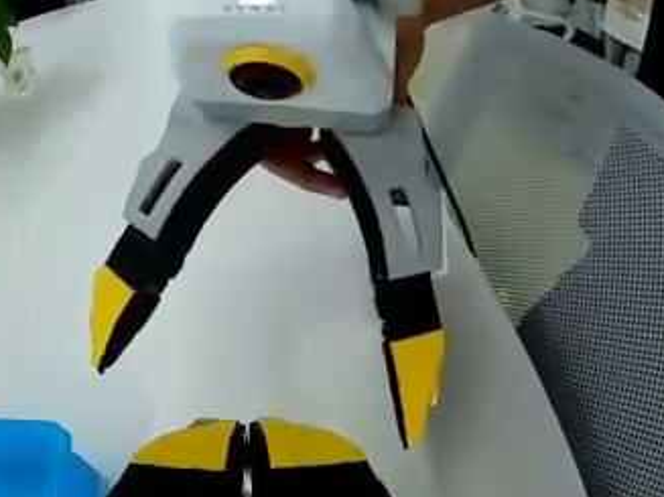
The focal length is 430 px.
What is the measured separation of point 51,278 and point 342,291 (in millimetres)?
226

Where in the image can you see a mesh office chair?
(642, 327)

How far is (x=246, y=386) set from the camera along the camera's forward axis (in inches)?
9.36

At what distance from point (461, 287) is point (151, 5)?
1.22 metres

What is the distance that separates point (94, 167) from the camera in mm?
399

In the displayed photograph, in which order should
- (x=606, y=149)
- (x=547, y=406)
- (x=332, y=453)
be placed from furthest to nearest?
(x=606, y=149) > (x=547, y=406) > (x=332, y=453)

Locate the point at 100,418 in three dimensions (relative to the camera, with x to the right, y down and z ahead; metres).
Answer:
(-0.131, 0.104, 0.212)

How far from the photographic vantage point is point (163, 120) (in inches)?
18.51

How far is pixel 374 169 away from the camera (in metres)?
0.16

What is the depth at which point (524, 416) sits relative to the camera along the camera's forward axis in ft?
0.74

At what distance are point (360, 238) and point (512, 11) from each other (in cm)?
184.5

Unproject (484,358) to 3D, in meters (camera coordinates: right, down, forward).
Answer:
(0.099, 0.069, 0.255)

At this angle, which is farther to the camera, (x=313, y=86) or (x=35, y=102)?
(x=35, y=102)

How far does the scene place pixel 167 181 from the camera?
169mm

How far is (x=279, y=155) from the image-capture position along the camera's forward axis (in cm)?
18.9

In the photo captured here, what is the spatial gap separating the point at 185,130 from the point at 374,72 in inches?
3.43

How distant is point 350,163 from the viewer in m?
0.16

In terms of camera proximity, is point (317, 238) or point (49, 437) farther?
point (317, 238)
